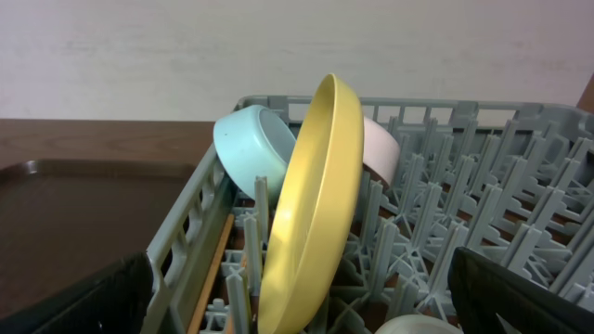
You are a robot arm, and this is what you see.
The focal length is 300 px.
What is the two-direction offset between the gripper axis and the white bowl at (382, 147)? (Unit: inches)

3.7 right and 1.8 down

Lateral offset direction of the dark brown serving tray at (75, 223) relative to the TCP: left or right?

left

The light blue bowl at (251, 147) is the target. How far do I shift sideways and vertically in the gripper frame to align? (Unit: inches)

1.7 left and 1.5 down

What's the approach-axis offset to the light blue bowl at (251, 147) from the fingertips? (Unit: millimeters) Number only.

208

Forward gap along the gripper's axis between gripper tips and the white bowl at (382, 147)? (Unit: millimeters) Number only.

229

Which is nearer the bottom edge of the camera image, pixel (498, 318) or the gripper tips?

pixel (498, 318)

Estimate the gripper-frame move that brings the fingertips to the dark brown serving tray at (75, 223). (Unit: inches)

10.3 left, 5.4 down and 8.7 forward

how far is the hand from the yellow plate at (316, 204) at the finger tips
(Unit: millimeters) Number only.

48

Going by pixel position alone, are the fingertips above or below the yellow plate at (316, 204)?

below

